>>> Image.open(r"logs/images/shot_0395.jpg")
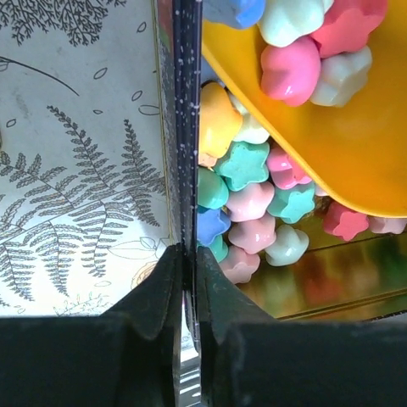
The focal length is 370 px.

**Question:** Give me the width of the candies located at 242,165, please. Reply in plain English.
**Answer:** About 2.1 centimetres across.

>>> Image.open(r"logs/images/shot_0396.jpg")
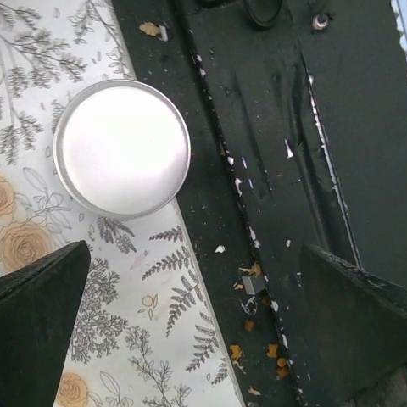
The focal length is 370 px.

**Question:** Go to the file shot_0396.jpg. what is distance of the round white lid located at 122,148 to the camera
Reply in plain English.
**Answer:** Depth: 23.3 centimetres.

